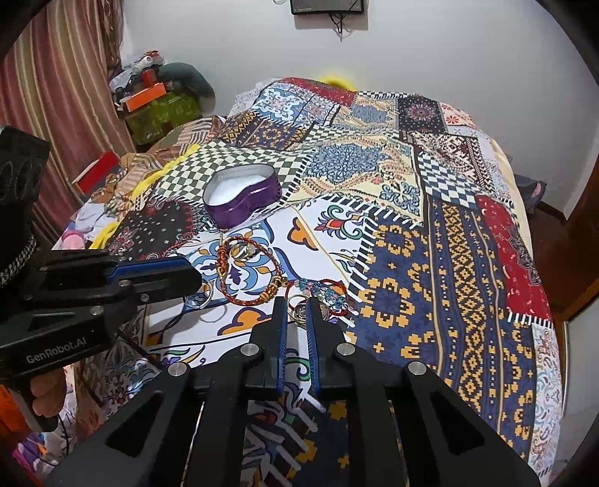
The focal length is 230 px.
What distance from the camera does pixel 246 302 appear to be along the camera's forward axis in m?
0.16

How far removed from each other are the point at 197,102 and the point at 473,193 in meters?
1.82

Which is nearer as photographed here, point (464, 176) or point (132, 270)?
point (132, 270)

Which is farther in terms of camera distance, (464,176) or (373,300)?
(464,176)

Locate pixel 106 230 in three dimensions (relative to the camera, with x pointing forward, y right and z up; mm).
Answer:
(517, -545, 49)

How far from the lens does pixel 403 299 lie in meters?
0.15

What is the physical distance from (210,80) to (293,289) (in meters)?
1.78

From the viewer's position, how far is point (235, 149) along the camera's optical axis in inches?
16.98

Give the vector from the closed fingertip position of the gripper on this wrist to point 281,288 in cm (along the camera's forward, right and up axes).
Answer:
(3.3, -0.9, 0.8)

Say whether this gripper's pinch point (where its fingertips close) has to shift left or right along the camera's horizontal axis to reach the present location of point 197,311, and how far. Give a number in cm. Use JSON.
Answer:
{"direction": "left", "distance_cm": 6.7}

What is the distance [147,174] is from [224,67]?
3.484ft

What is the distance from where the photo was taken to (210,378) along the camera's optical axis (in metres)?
0.07

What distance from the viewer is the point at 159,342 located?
12.0 centimetres

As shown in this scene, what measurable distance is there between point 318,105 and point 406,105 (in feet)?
0.95

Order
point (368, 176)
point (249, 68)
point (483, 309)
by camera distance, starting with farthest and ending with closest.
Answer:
1. point (249, 68)
2. point (368, 176)
3. point (483, 309)

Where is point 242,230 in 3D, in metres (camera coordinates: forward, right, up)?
(0.216, -0.047, 0.017)

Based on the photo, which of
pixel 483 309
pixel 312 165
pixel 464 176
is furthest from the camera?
pixel 464 176

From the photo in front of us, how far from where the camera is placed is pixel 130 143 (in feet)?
4.39

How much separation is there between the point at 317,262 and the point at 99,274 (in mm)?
158

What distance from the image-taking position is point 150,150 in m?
0.97

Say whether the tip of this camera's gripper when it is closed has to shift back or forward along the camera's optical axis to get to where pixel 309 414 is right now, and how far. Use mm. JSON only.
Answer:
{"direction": "back", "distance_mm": 45}

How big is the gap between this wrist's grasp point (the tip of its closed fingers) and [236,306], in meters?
0.04

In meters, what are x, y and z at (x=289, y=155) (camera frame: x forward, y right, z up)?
(0.356, -0.004, 0.149)

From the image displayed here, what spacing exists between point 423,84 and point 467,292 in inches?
52.95

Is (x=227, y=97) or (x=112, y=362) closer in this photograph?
(x=112, y=362)

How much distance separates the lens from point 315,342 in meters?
0.08

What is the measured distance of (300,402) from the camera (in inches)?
3.54
